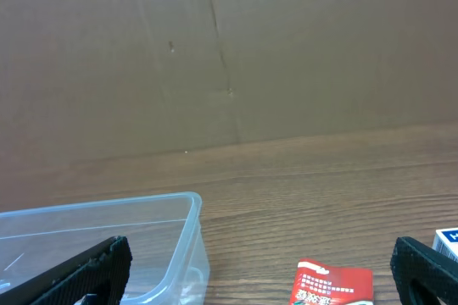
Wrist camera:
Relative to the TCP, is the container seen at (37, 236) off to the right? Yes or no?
no
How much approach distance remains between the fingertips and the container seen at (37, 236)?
19.2cm
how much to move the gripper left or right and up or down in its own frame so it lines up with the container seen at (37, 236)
left by 27.6cm and down by 16.8cm
